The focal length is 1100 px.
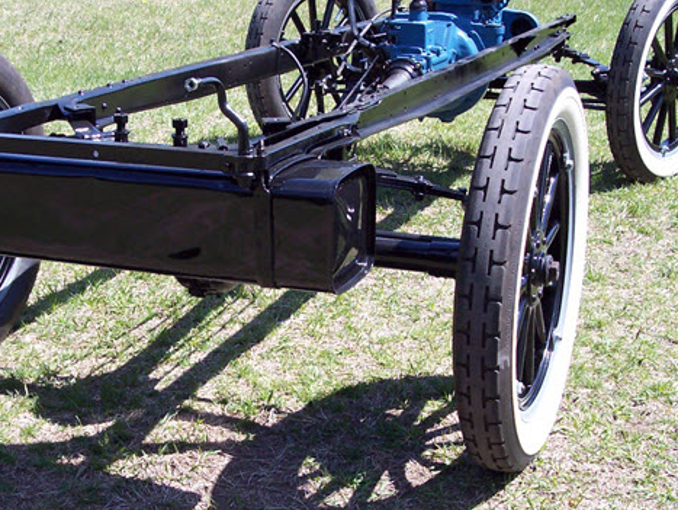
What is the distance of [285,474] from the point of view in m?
3.37

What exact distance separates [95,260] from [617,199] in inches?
134

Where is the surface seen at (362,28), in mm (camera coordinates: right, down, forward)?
(109, -1075, 5254)

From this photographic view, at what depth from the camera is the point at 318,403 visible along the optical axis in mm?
3791

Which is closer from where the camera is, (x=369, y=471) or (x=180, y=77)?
(x=369, y=471)

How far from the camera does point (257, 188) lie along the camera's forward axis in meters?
2.81

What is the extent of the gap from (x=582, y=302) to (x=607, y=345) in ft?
1.28

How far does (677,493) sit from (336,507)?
1009mm

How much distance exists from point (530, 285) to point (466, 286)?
1.46 ft

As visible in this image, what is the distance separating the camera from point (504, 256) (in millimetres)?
2885

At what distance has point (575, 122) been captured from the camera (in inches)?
135

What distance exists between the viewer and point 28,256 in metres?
3.09

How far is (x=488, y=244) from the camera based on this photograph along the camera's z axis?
9.49ft

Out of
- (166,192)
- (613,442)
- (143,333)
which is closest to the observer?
(166,192)

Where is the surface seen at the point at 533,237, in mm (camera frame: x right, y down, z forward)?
(572, -51, 3294)

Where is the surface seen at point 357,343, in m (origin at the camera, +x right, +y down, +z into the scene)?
(0.07, 0.34, 4.25)

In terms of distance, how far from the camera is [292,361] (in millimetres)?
4092

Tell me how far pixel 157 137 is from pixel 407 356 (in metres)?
2.98

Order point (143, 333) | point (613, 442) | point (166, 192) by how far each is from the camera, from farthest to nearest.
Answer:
1. point (143, 333)
2. point (613, 442)
3. point (166, 192)

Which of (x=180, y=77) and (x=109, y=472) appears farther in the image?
(x=180, y=77)

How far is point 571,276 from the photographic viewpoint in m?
3.67

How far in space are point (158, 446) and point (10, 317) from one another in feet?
3.21

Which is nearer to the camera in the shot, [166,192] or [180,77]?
[166,192]
